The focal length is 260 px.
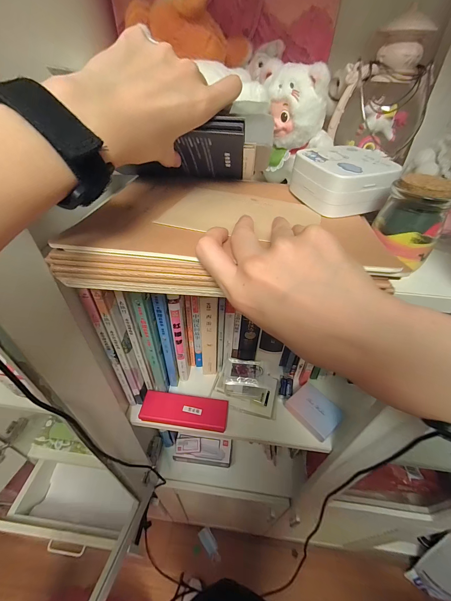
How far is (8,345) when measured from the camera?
230 mm

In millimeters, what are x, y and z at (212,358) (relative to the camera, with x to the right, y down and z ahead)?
(-27, 121, 533)

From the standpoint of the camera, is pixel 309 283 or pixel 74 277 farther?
pixel 74 277

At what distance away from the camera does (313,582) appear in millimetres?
1005

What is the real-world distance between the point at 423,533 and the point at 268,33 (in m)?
1.78

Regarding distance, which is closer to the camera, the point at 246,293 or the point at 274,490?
the point at 246,293

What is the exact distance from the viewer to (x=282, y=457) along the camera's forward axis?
2.624 feet

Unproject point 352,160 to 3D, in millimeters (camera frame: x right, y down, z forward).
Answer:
(123, -136, 249)

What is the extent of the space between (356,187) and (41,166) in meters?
0.24

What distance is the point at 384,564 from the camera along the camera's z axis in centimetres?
118.8

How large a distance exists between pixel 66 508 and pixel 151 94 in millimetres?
1204

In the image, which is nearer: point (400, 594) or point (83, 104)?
point (83, 104)

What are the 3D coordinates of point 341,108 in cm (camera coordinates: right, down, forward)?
(14.8, -24.6, 32.7)

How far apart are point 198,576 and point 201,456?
31.94 inches

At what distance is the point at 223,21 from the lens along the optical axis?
1.092ft

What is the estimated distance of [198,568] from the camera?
3.627 feet

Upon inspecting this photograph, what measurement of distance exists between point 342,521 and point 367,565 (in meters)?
0.21

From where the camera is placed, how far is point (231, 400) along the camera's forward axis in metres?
0.53

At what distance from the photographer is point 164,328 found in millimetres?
426

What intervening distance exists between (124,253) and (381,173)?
23.3cm

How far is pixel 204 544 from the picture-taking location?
1.15 m

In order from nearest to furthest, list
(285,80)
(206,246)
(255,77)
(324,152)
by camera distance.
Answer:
(206,246)
(324,152)
(285,80)
(255,77)

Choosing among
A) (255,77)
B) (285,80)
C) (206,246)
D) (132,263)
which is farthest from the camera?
(255,77)
